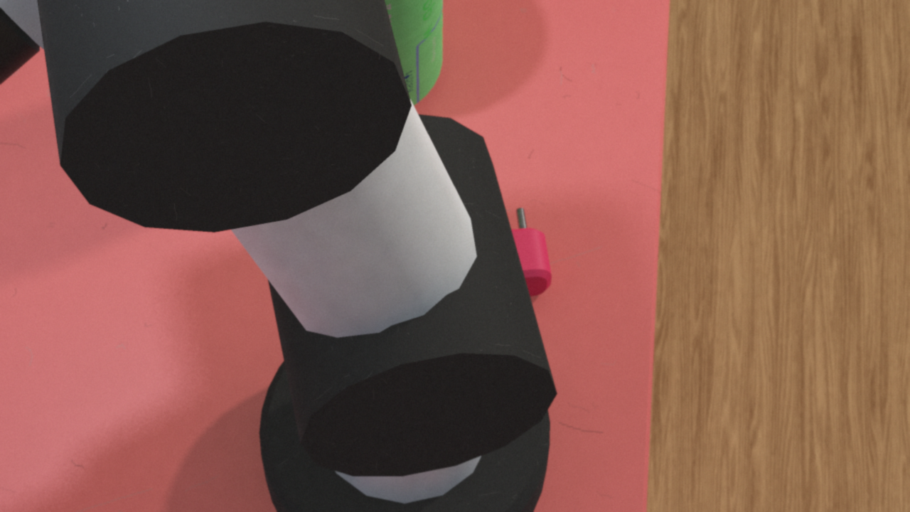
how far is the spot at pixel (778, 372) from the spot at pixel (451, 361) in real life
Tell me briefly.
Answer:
Around 126.8cm.
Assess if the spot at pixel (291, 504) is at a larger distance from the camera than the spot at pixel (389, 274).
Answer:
yes
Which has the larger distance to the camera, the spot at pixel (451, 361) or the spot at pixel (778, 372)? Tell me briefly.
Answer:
The spot at pixel (778, 372) is further.
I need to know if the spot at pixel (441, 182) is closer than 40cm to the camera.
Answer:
no
